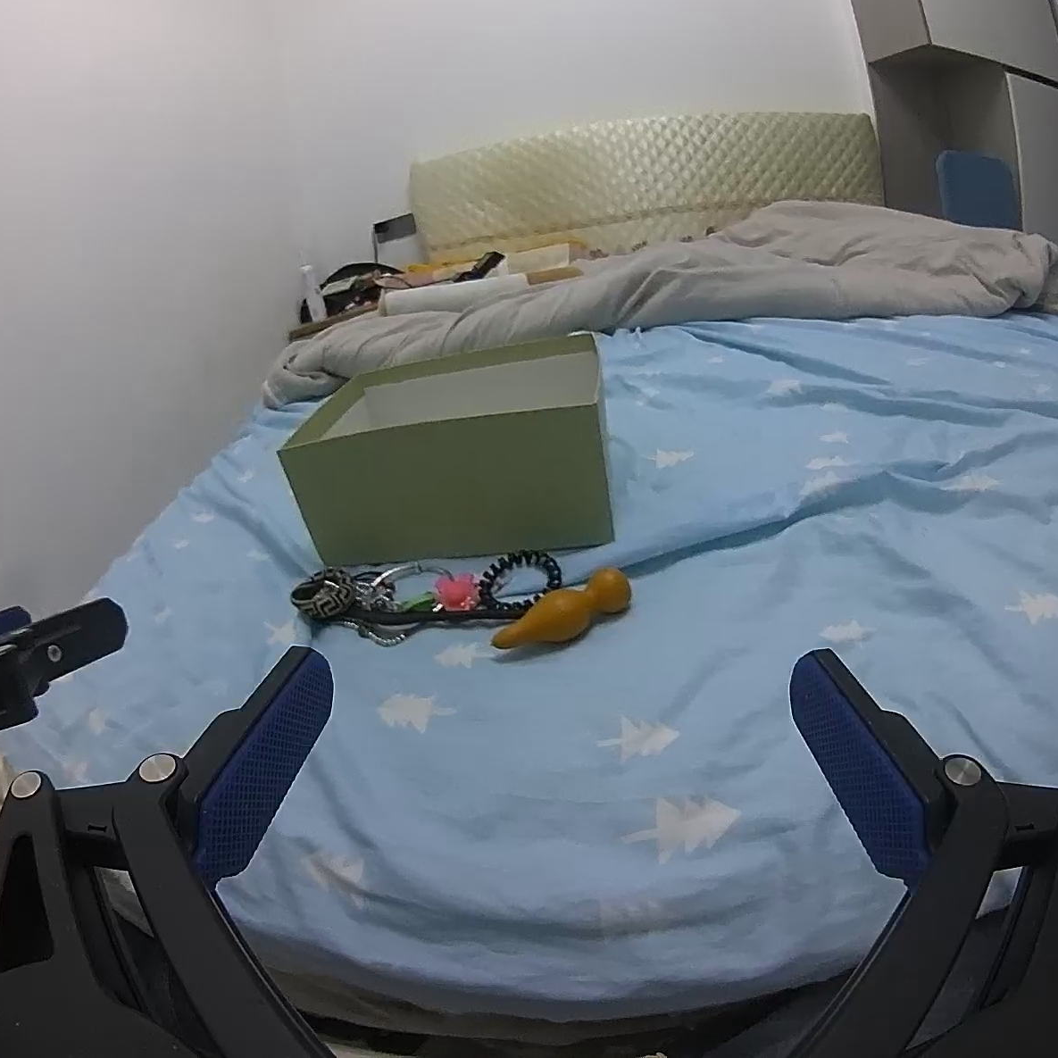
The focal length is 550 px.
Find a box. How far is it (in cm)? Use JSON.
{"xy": [459, 455], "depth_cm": 36.3}
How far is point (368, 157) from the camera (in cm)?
171.5
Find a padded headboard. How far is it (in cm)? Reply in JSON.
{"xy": [617, 185], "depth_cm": 167.3}
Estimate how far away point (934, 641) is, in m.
0.239
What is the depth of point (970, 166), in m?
1.122
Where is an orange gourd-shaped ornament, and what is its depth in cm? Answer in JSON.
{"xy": [562, 616], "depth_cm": 29.9}
